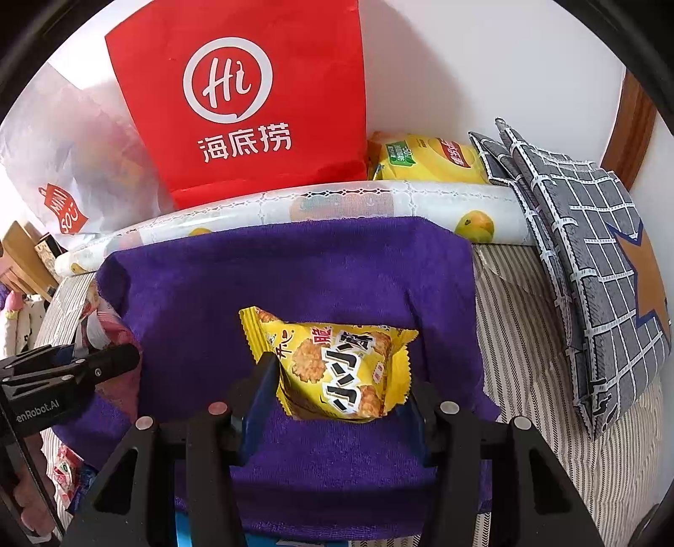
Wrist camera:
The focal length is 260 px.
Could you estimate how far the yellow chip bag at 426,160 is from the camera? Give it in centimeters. 23.3 cm.
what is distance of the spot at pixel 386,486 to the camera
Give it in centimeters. 11.5 cm.
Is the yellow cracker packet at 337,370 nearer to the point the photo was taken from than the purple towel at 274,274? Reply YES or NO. YES.
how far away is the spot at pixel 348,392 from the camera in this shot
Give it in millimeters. 85 mm.
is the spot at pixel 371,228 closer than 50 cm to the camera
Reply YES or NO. YES.
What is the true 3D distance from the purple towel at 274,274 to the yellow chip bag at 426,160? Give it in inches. 7.6 in.
